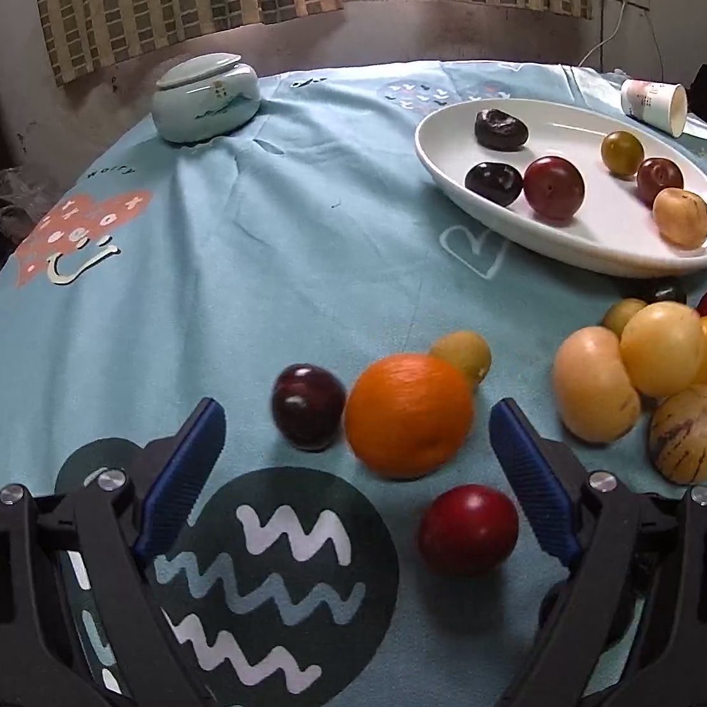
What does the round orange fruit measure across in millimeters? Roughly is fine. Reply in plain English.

The estimated width of the round orange fruit is 44 millimeters.

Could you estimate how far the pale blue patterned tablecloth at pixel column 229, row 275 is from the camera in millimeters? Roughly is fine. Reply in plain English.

Along the camera's viewing axis, the pale blue patterned tablecloth is 217 millimeters out.

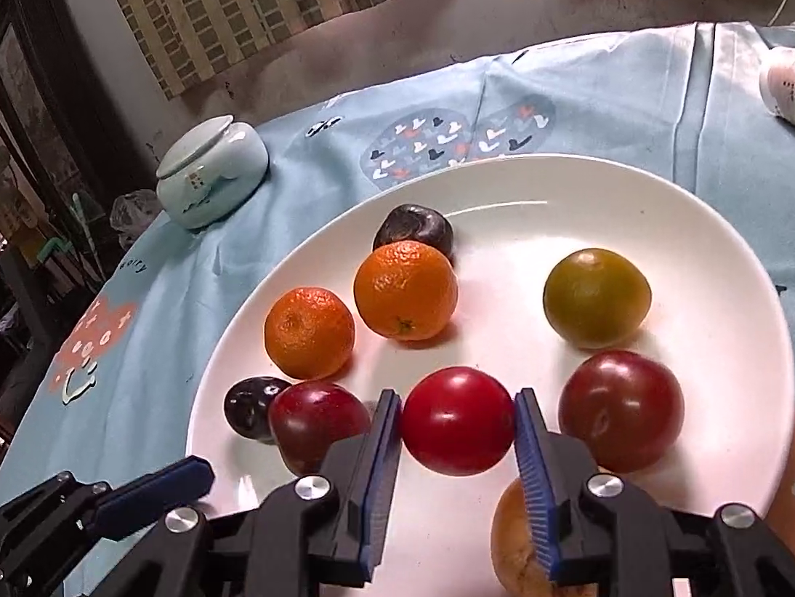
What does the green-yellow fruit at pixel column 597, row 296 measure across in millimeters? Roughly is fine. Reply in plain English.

The estimated width of the green-yellow fruit at pixel column 597, row 296 is 40 millimeters.

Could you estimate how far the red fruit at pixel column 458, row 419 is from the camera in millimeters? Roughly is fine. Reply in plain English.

Along the camera's viewing axis, the red fruit at pixel column 458, row 419 is 111 millimeters out.

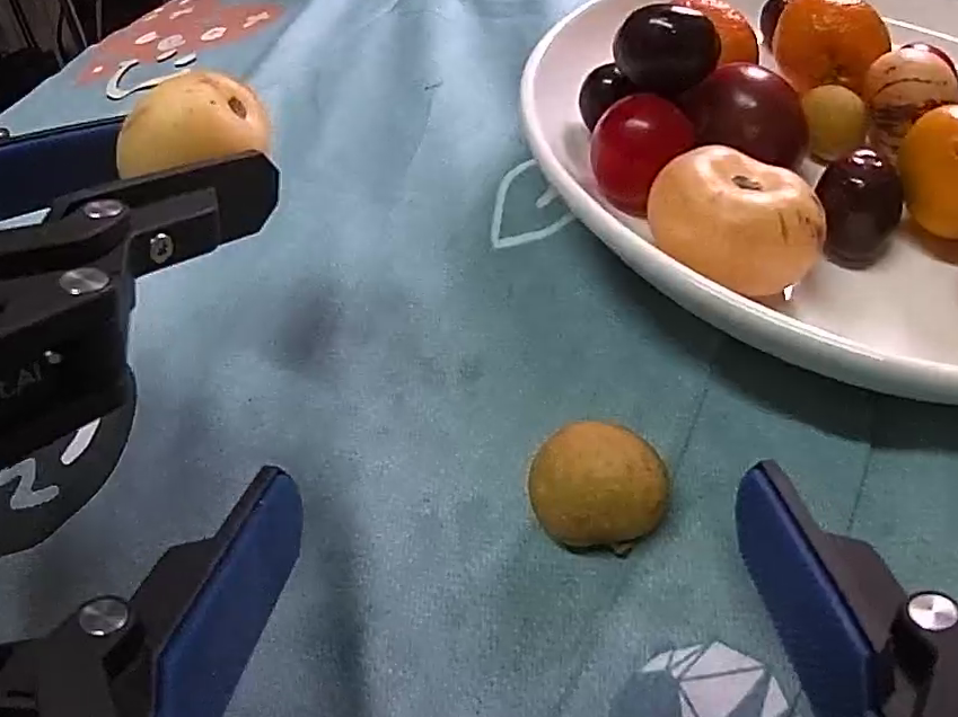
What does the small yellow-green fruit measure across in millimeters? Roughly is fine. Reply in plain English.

The estimated width of the small yellow-green fruit is 30 millimeters.

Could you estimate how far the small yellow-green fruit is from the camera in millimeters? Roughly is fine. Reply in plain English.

Along the camera's viewing axis, the small yellow-green fruit is 134 millimeters out.

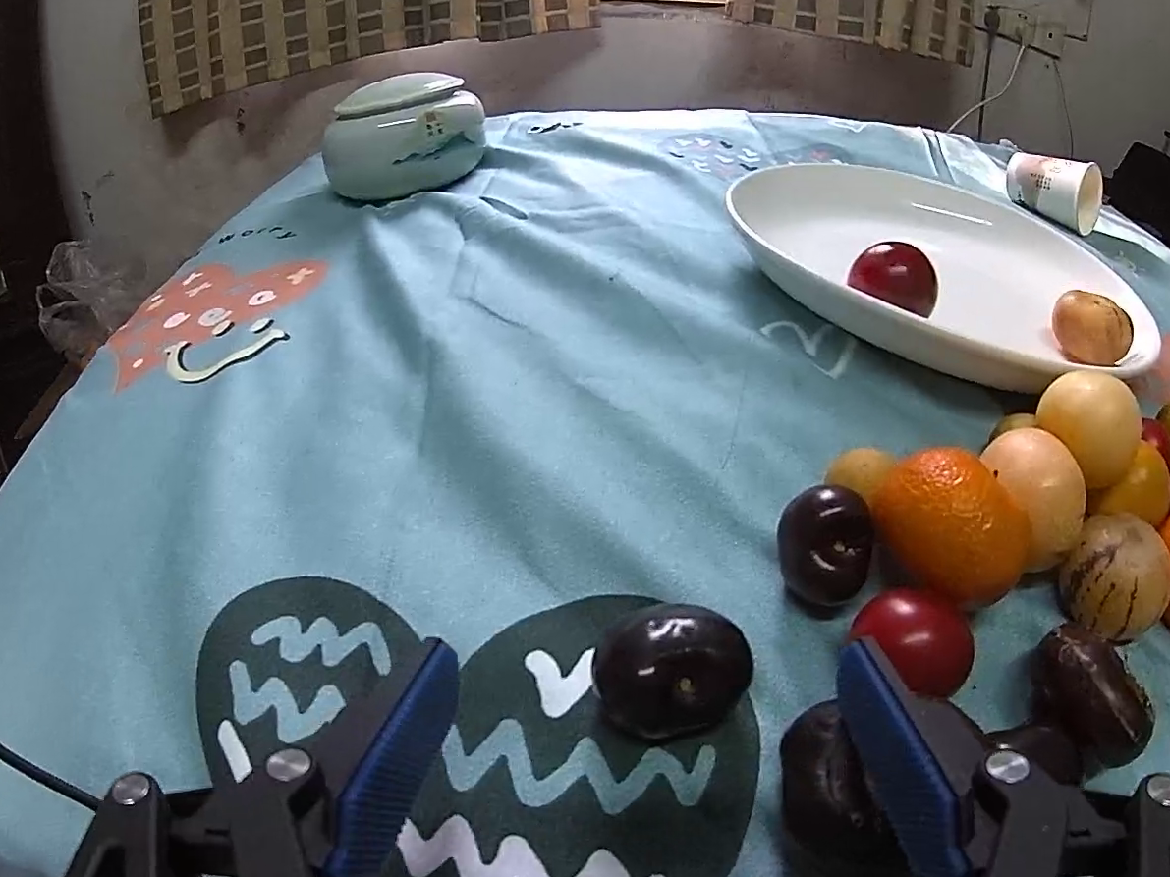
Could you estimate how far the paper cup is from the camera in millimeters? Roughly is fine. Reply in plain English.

Along the camera's viewing axis, the paper cup is 400 millimeters out.

